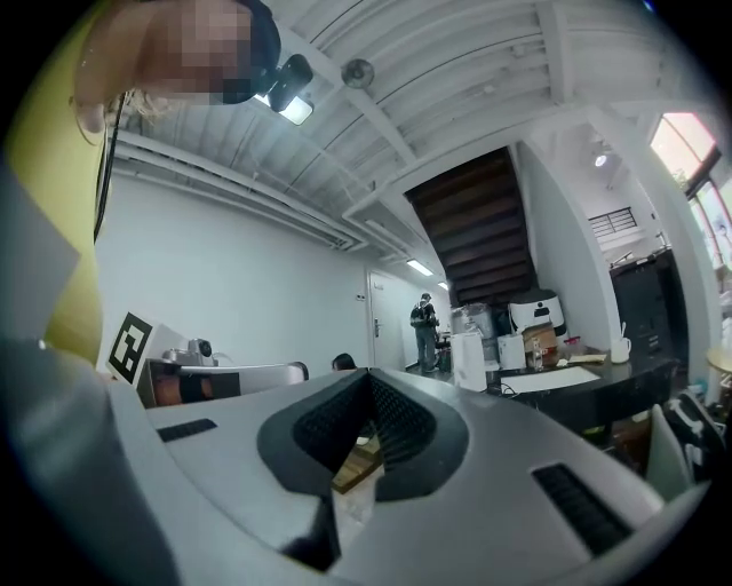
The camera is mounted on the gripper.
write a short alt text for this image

Fisheye view over a grey gripper in a white-walled room, with a dark staircase and a cluttered black table in the background.

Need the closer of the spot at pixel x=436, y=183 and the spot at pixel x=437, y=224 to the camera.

the spot at pixel x=436, y=183

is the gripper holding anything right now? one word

No

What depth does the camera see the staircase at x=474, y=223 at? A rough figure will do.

approx. 2.0 meters

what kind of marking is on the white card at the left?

It has a black and white square pattern that looks like a fiducial marker.

